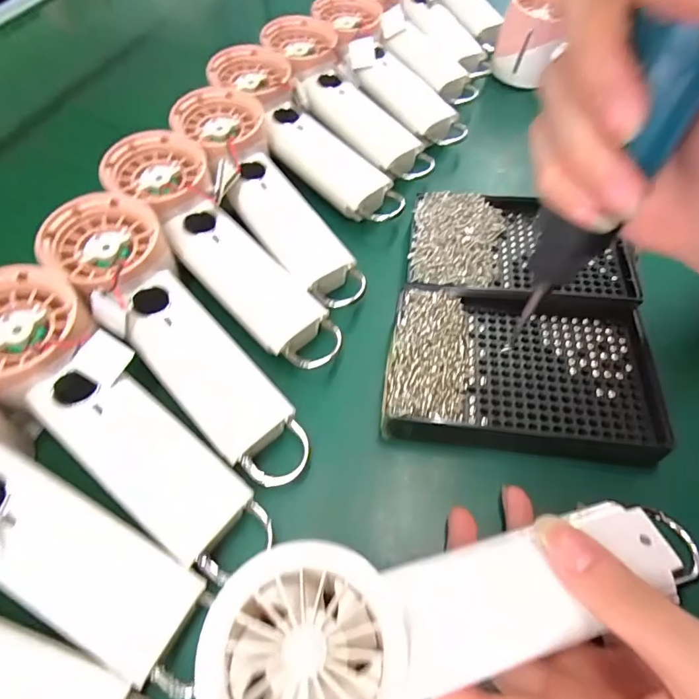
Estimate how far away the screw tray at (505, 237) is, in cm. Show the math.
Opposite edges: (410, 242), (634, 256)
Actual size ≈ 14.3 cm
Size in pixels = √((634 − 410)² + (256 − 242)²) = 224 px
Focal length ≈ 460 px
Distance = focal length × actual size / size in pixels = 460 × 14.3 / 224 = 29.4 cm
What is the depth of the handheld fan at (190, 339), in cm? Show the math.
Opposite edges: (63, 203), (307, 462)
Actual size ≈ 18.9 cm
Size in pixels = √((307 − 63)² + (462 − 203)²) = 356 px
Distance = focal length × actual size / size in pixels = 460 × 18.9 / 356 = 24.4 cm
